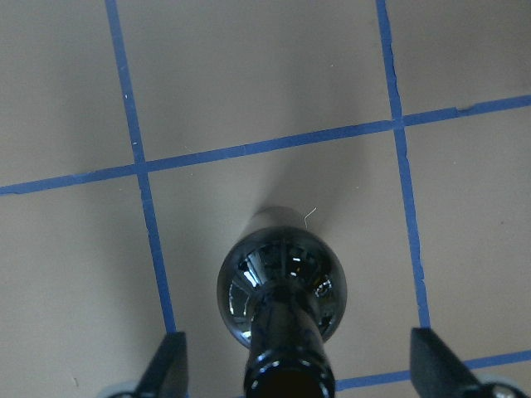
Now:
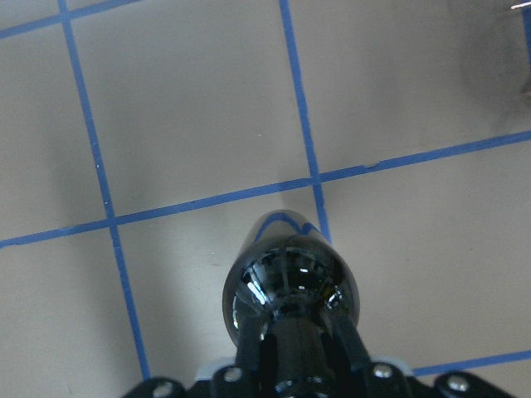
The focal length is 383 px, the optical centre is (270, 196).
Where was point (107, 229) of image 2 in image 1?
[134, 176]
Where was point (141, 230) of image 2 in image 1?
[177, 179]
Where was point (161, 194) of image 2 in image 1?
[205, 135]
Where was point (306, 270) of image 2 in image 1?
moved
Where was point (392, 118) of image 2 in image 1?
[493, 51]
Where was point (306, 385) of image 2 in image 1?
on the gripper
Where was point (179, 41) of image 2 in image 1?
out of view
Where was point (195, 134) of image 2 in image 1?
[252, 61]
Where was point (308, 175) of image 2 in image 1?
[389, 117]
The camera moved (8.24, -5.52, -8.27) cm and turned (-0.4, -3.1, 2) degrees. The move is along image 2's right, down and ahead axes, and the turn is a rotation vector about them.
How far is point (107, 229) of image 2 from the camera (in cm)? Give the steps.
Same point in image 1: (134, 176)
Lens distortion: small
Without the rotation = (134, 176) rotated by (0.4, 3.1, -2) degrees = (156, 178)
Shift in y = 178 - 229 = -51 px
Pixels from centre = 178 - 196 = -18 px
Depth = (focal length × move down - pixels from centre × move ahead) / shift = (383 × (-5.52) - (-18) × (-8.27)) / (-51) = (-2114.16 - 148.86) / (-51) = -2263.02 / (-51) = 44.4 cm
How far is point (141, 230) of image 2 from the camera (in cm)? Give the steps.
Same point in image 1: (177, 179)
Lens distortion: small
Without the rotation = (177, 179) rotated by (0.4, 3.1, -2) degrees = (198, 179)
Shift in x = 198 - 141 = 57 px
Pixels from centre = 198 - 270 = -72 px
Depth = (focal length × move right - pixels from centre × move ahead) / shift = (383 × 8.24 - (-72) × (-8.27)) / 57 = (3155.92 - 595.44) / 57 = 2560.48 / 57 = 44.9 cm
